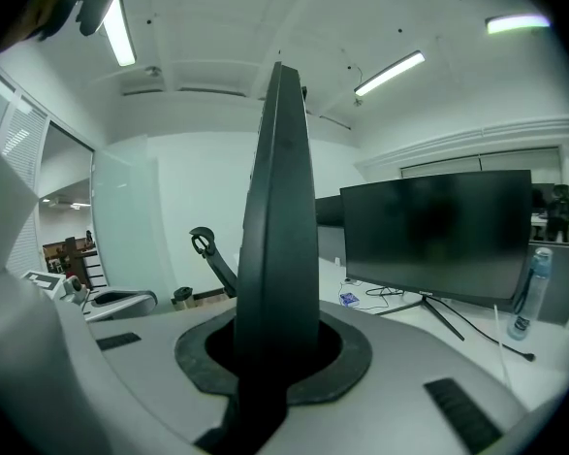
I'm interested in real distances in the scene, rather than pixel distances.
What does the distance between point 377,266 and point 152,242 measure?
2.37 metres

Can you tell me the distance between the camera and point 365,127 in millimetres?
2963

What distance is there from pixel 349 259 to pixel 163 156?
253.9 centimetres

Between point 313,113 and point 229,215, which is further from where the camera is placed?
point 313,113

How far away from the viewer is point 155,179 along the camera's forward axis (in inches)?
61.84

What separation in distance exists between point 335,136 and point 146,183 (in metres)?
3.90

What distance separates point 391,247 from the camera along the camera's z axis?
1.380 ft

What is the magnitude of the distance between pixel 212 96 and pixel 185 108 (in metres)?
0.54

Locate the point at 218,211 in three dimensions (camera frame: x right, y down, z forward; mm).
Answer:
(-949, -236, 1978)

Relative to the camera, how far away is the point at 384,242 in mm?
436

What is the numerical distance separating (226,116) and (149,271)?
266.8 cm

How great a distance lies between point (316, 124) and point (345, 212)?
329.1 cm

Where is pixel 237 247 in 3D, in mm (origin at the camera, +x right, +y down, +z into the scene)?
(-704, 306, 2095)

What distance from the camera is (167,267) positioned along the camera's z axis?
1.64 m

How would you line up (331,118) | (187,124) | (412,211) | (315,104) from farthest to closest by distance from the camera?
(331,118) > (315,104) > (187,124) > (412,211)

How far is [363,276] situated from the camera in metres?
0.52

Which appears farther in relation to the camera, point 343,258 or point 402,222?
point 343,258

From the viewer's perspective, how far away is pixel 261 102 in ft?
7.44

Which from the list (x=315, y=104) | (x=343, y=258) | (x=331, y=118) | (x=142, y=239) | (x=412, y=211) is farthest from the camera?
(x=331, y=118)

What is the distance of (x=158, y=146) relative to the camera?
61.09 inches

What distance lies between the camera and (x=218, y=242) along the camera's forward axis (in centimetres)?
198.0

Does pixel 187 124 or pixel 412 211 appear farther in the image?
pixel 187 124

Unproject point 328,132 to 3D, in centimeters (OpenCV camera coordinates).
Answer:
(104.4, -221.8, 299.9)
